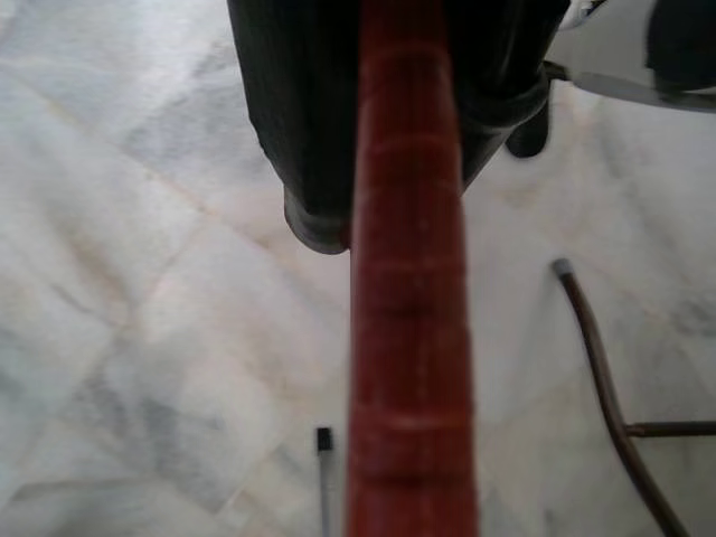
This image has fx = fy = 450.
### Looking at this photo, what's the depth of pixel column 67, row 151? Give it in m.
0.548 metres

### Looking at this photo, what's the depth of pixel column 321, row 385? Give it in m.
0.623 metres

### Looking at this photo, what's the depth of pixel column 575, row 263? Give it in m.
0.635 metres

